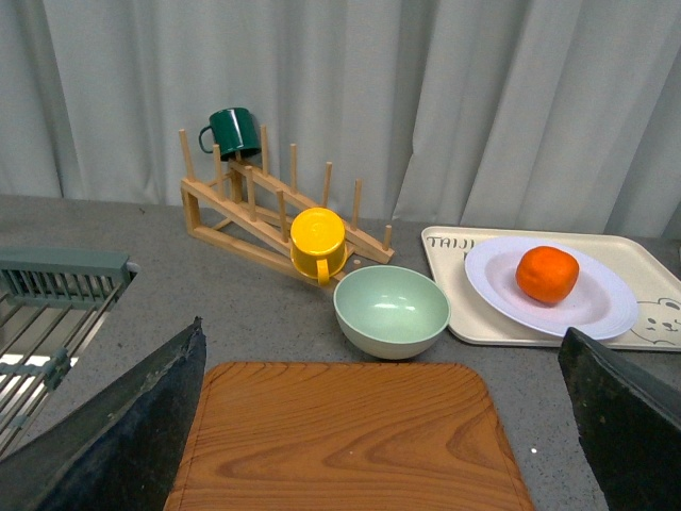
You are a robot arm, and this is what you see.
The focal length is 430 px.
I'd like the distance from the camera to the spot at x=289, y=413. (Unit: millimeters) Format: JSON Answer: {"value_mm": 415}
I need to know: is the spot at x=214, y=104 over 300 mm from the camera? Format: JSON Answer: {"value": true}
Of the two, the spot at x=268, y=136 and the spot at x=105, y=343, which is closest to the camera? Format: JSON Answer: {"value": "spot at x=105, y=343"}
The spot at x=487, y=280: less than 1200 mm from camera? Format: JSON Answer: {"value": true}
